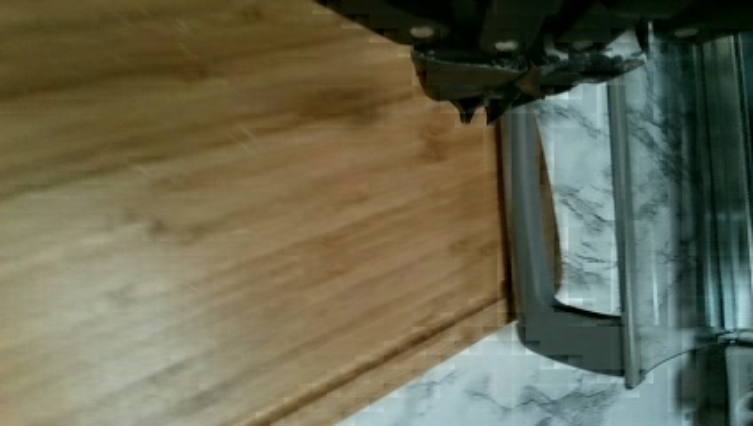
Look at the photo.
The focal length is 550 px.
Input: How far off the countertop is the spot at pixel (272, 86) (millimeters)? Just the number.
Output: 23
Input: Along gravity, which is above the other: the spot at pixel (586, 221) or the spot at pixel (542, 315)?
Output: spot at pixel (542, 315)
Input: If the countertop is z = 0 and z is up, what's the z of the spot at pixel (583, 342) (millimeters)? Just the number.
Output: 62
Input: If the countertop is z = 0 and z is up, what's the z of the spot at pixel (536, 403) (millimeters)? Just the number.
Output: 0
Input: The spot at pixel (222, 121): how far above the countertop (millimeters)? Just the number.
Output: 24
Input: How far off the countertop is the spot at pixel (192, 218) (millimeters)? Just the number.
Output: 24
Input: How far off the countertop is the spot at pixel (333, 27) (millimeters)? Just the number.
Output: 21
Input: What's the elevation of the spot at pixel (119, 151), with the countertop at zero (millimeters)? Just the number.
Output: 25
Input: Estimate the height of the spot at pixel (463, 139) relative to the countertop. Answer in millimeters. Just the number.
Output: 19
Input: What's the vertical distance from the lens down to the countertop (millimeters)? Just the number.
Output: 260
